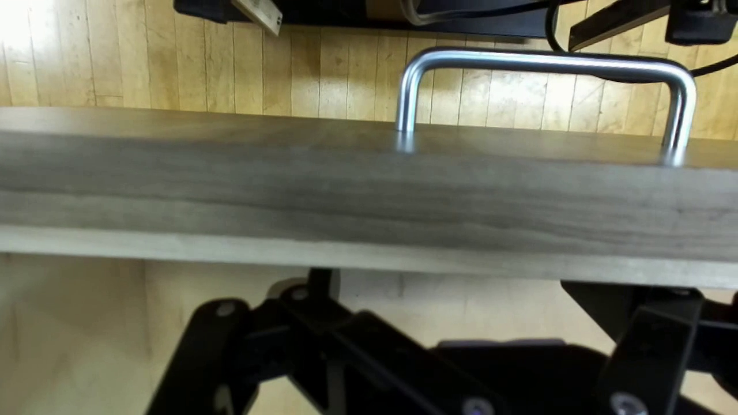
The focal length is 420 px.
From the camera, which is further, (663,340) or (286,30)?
(286,30)

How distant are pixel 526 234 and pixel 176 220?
74 millimetres

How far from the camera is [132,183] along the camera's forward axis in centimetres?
8.6

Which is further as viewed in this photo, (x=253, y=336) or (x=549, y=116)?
(x=549, y=116)

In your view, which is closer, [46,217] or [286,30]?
[46,217]

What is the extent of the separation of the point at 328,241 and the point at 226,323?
3.5 centimetres

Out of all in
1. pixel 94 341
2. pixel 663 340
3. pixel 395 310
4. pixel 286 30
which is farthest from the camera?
pixel 286 30

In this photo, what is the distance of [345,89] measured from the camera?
2.848 ft

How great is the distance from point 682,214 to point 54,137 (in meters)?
0.130

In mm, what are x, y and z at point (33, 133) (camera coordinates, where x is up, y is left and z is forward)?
(14, 68, 85)

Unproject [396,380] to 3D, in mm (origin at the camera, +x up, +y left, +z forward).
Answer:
(-32, -4, 76)

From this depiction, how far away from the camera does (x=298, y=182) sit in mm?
86

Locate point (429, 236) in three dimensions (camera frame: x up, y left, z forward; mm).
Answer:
(-7, -12, 90)

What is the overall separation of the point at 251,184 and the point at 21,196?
0.048 metres

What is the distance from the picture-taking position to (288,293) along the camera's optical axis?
0.114 m

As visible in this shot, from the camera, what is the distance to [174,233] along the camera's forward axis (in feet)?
0.297

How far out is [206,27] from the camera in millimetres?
842

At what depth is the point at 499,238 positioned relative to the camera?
90 millimetres

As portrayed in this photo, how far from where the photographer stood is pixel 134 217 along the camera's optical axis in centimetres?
8.9

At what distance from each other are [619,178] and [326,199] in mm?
60

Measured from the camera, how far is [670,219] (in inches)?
3.47

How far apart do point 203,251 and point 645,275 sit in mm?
97

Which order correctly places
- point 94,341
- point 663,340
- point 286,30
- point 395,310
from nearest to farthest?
point 663,340 < point 94,341 < point 395,310 < point 286,30
